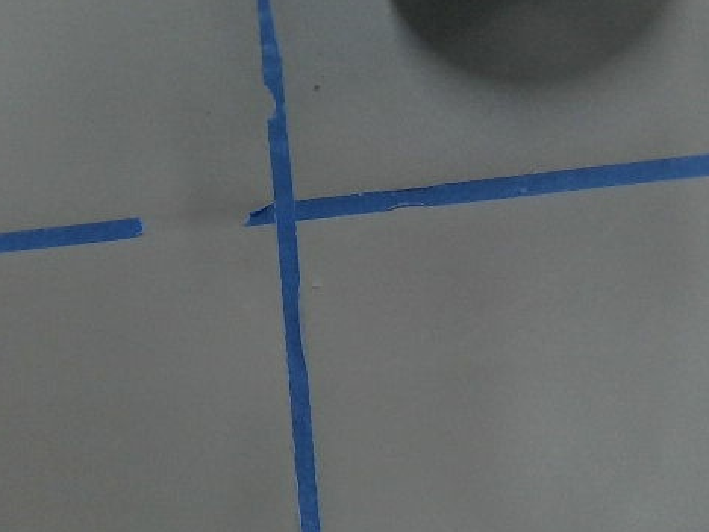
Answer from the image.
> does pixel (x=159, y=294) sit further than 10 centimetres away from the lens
yes
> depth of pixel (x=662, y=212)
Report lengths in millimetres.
310 millimetres
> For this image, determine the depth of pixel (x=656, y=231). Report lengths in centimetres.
31 centimetres
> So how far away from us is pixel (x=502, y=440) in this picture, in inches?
13 inches
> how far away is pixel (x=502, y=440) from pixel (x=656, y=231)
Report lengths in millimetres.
119 millimetres
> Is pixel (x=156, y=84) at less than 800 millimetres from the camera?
yes
